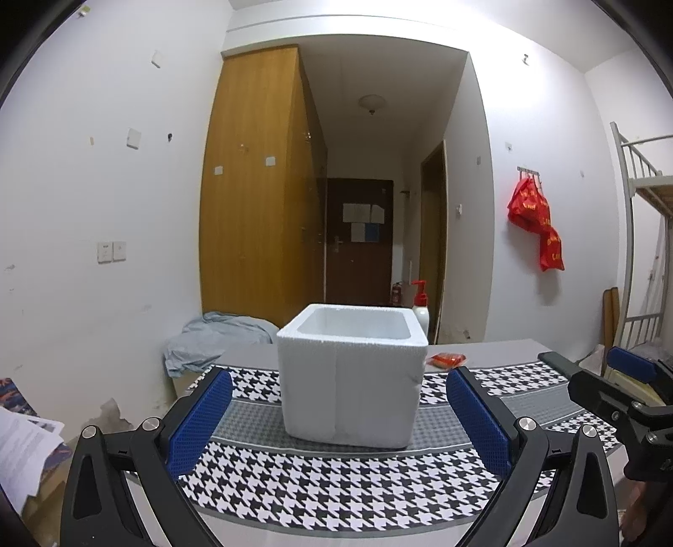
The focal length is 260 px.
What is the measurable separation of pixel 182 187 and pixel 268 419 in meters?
1.446

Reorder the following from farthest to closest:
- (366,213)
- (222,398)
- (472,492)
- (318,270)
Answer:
(366,213), (318,270), (472,492), (222,398)

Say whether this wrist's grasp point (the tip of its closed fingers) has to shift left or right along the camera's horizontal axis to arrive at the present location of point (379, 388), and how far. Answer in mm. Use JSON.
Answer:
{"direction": "right", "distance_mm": 48}

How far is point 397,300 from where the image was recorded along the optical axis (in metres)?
3.906

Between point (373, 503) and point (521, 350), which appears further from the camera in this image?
point (521, 350)

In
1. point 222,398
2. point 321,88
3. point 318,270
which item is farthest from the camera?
point 318,270

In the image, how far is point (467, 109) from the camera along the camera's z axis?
139.7 centimetres

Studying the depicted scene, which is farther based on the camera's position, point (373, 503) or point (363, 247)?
point (363, 247)

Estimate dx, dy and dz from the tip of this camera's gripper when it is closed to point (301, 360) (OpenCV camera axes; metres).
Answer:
(-0.044, 0.046, 0.167)

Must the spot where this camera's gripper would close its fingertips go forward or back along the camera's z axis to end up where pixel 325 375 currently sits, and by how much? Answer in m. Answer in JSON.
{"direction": "forward", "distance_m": 0.166}

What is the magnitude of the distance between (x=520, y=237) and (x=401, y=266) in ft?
8.853

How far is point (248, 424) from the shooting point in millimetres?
352

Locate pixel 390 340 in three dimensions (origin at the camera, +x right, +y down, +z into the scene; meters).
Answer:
(0.059, 0.054, 0.288)

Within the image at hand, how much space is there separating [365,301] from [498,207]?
9.708 ft

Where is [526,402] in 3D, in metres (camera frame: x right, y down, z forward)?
(0.358, 0.209, 0.363)

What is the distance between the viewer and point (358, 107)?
2.357m

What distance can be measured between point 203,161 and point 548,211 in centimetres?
227.0

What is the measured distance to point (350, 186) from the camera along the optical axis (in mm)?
3824

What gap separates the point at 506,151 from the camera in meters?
1.215

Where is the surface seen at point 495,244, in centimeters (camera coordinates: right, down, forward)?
(94.4, -28.9, 133.3)

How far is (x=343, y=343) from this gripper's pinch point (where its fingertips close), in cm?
15.8

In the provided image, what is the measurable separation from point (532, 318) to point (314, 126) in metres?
2.659

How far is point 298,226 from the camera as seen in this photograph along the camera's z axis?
1939 millimetres

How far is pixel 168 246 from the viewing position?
1190 mm

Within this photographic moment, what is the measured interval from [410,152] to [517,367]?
3547 mm

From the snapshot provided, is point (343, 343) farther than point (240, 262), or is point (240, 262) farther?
point (240, 262)

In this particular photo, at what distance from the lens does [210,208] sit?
147.0cm
